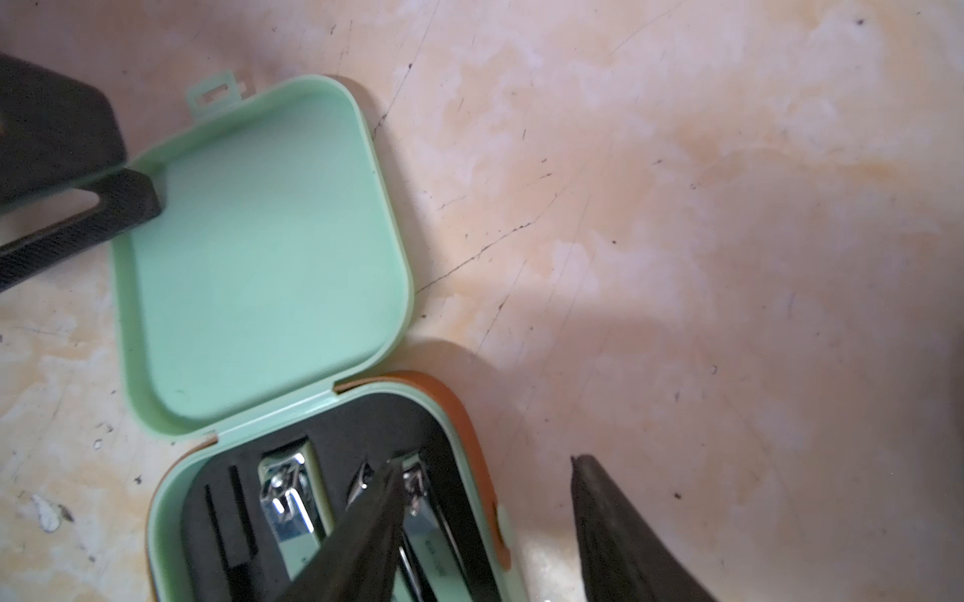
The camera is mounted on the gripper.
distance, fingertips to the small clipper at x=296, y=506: 0.07 m
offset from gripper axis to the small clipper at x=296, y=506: left by 0.06 m; down by 0.02 m
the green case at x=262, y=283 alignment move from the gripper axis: left by 0.09 m; up by 0.03 m
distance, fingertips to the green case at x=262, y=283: 0.11 m
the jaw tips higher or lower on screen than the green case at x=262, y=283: lower
